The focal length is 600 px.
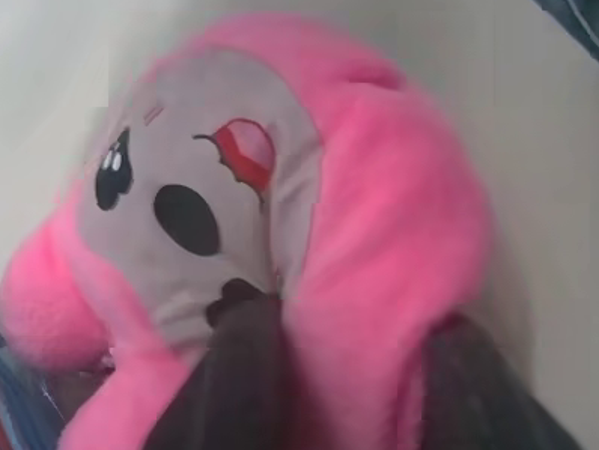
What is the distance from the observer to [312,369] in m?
0.08

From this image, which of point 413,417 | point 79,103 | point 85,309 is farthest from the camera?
point 79,103

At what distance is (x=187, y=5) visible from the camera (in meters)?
0.22

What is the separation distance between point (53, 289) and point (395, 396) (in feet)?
0.23

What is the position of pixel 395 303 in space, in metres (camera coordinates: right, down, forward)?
(0.013, 0.011, 0.079)

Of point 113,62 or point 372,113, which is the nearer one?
point 372,113

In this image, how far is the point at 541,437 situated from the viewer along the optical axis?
0.210 feet

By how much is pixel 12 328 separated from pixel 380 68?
0.09 meters

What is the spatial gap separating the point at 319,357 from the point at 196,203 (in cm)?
3.5

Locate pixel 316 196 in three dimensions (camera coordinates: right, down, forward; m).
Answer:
(0.003, -0.004, 0.090)

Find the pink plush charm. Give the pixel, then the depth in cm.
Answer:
(273,261), 9.3 cm

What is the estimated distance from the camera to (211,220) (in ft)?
0.32

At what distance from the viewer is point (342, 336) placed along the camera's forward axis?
0.08m

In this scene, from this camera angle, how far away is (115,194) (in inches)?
4.23

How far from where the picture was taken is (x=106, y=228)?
0.10 metres

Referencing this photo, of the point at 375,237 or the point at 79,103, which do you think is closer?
the point at 375,237

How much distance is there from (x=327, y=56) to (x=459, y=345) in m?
0.06

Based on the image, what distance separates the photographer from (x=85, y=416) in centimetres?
9.9
